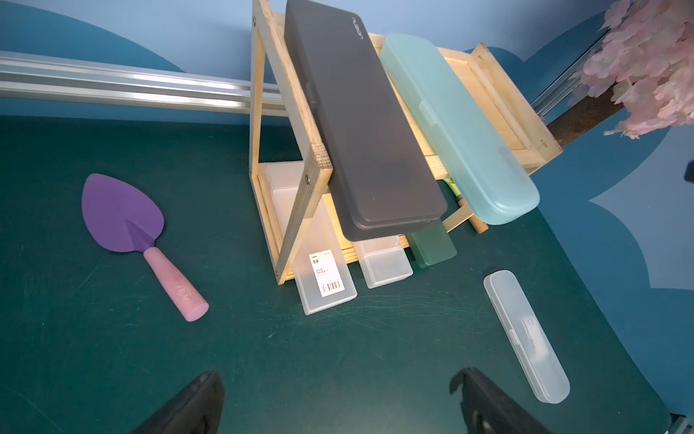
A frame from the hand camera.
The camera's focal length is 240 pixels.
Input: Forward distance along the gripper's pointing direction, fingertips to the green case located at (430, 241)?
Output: About 279 mm.
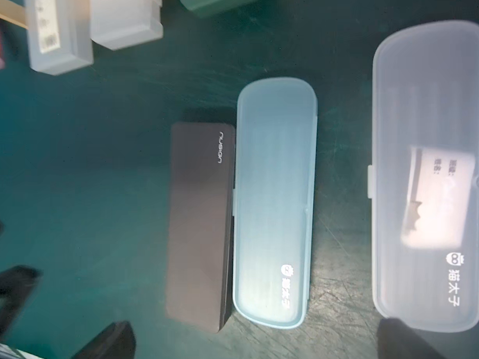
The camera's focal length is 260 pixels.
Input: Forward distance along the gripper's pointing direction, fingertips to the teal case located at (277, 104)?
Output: About 184 mm.
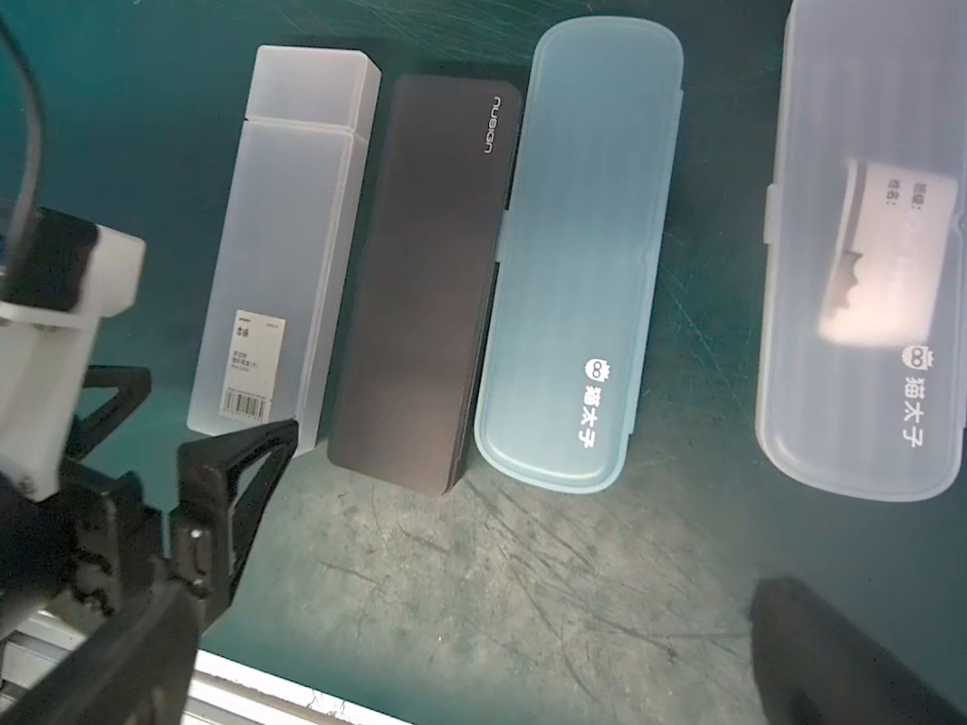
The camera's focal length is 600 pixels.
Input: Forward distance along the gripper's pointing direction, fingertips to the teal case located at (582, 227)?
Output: About 216 mm.
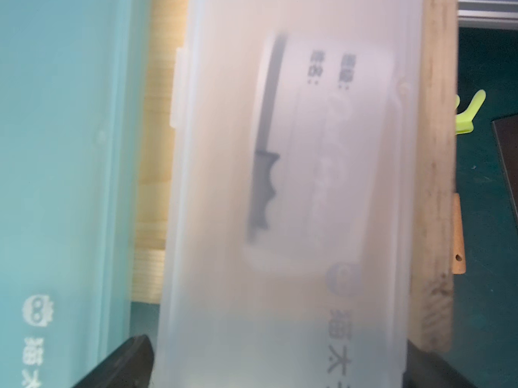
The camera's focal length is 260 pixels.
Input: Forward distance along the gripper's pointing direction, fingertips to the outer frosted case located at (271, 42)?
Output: About 35 mm.
